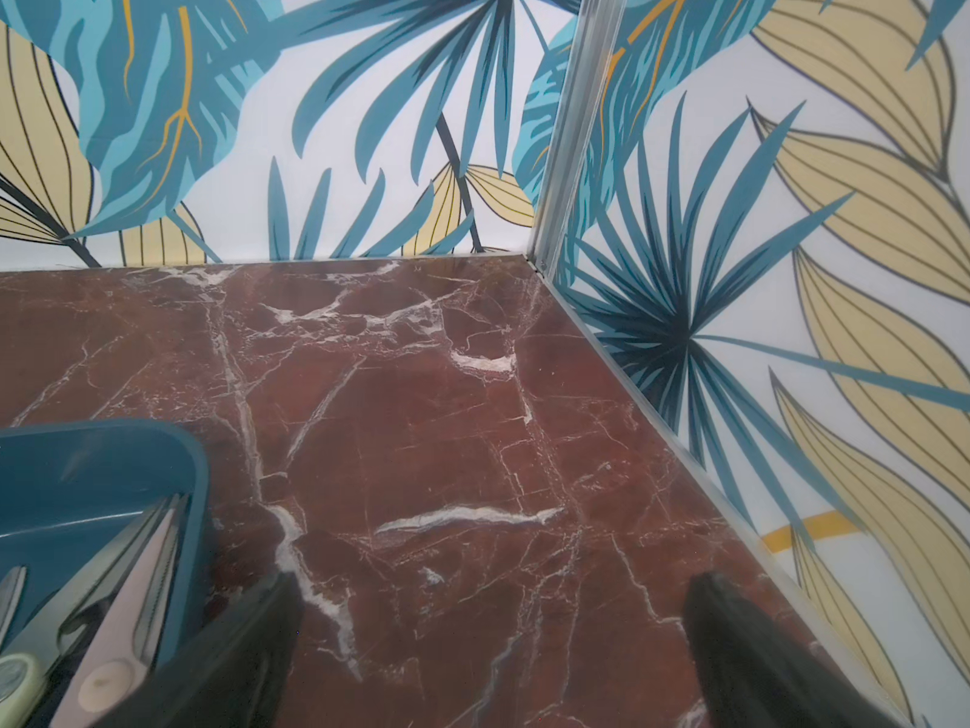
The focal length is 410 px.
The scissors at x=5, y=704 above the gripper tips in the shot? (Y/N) N.
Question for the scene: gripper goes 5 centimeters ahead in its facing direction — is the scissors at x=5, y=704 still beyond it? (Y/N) N.
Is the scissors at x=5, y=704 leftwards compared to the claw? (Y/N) Y.
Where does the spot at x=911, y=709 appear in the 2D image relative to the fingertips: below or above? Below.
